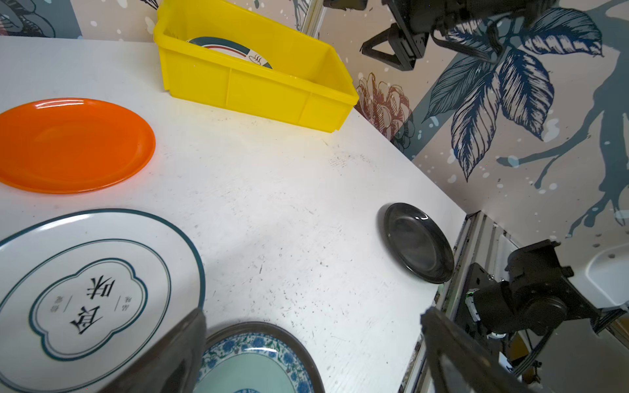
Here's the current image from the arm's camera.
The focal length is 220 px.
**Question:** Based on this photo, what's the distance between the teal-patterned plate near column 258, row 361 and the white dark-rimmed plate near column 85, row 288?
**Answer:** Roughly 17.4 centimeters.

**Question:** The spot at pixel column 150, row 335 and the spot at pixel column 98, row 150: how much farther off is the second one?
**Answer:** Roughly 7.9 centimeters.

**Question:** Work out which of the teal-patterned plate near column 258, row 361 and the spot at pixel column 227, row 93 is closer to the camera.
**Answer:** The teal-patterned plate near column 258, row 361.

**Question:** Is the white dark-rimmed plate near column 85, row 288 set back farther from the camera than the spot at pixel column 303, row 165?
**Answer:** No.

